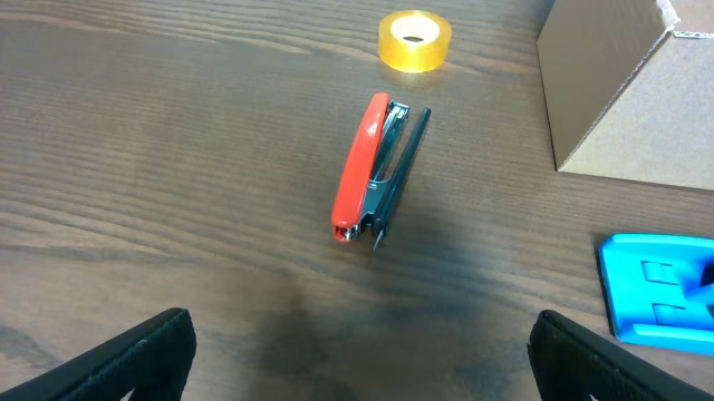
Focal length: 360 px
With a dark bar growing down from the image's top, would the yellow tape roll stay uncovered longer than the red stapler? no
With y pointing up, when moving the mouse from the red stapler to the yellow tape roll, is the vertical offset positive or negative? positive
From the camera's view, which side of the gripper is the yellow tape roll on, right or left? right
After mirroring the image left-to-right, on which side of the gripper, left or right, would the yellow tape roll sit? left
